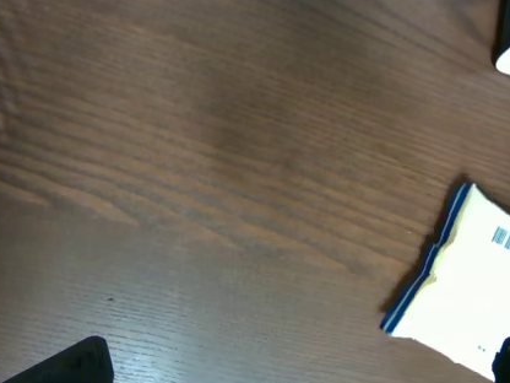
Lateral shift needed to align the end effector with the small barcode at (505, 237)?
Right: 16.6 cm

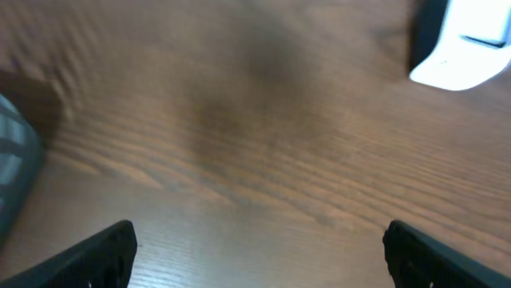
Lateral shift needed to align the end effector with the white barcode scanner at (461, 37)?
Right: 22.6 cm

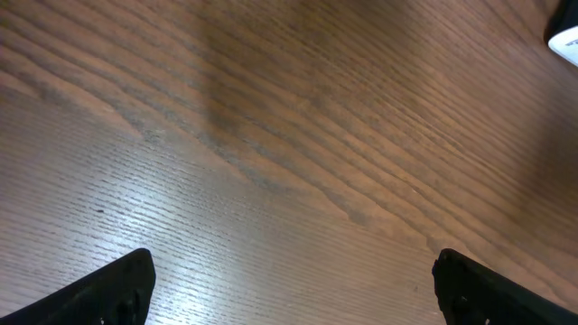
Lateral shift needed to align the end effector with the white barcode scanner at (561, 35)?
Right: 21.5 cm

